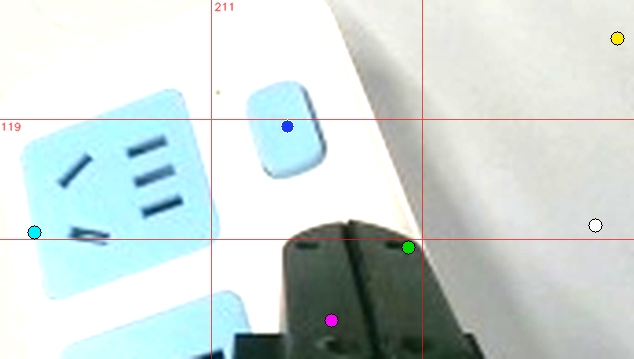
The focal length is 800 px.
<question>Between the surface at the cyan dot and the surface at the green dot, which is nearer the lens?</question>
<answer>The surface at the green dot</answer>
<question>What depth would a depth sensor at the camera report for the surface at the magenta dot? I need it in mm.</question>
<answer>81 millimeters</answer>
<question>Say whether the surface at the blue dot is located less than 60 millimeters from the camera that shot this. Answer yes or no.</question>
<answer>No</answer>
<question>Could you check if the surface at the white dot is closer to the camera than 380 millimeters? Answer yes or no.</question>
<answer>Yes</answer>
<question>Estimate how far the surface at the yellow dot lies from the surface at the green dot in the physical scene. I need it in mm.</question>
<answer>99 millimeters</answer>
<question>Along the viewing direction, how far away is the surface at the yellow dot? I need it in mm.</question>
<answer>172 millimeters</answer>
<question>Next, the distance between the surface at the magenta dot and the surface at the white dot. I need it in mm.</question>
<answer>93 millimeters</answer>
